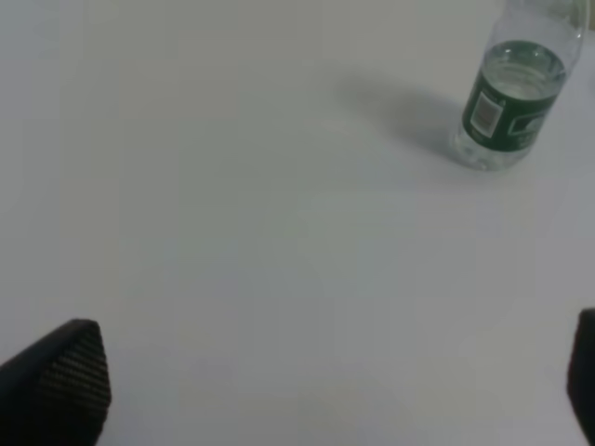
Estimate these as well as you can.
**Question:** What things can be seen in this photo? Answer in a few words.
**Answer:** A bottle, a pale surface and black gripper fingers.

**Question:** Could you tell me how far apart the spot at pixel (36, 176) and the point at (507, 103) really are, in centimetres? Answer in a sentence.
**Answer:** The distance separating the spot at pixel (36, 176) and the point at (507, 103) is roughly 33 cm.

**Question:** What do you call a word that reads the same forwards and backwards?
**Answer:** A word that reads the same in both directions is called a palindrome.

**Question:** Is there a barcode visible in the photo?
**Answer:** Yes, there is a barcode on the green label.

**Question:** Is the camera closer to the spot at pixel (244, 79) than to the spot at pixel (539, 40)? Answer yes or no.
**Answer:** no

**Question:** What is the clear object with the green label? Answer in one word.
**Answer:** Bottle

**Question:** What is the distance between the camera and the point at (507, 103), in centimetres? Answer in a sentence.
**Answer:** Looking through the camera, the point at (507, 103) is about 36 cm away.

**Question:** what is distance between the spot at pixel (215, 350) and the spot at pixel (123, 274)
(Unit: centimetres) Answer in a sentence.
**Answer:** In the real scene, the spot at pixel (215, 350) and the spot at pixel (123, 274) are separated by 8 cm, point to point.

